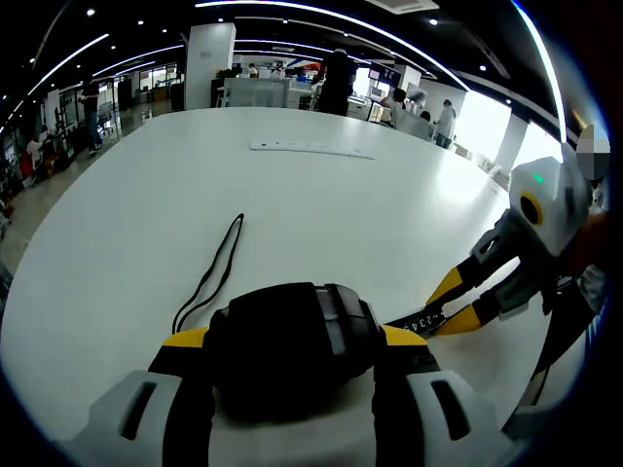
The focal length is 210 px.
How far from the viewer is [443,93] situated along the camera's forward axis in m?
3.88

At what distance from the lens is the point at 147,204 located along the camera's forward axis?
0.22 m

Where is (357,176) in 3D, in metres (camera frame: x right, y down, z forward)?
(0.101, -0.113, 0.361)

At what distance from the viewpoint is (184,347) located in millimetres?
74

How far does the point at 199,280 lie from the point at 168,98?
20.617ft

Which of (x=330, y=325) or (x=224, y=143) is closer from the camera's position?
(x=330, y=325)

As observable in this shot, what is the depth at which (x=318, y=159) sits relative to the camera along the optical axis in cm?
39.1

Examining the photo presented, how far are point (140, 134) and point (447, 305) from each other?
834mm

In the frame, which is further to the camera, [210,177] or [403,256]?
[210,177]

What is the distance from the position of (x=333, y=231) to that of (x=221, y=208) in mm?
136

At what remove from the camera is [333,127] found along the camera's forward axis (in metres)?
0.65

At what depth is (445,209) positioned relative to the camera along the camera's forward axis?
34.8 cm

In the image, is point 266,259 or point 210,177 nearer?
point 266,259

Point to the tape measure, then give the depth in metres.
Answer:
(282, 326), 0.066 metres

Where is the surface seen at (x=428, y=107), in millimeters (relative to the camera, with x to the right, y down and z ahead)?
(3551, -3672, 4133)

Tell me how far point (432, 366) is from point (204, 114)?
0.89m

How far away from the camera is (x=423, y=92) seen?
2.96 metres

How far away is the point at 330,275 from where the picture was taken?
18.8 cm
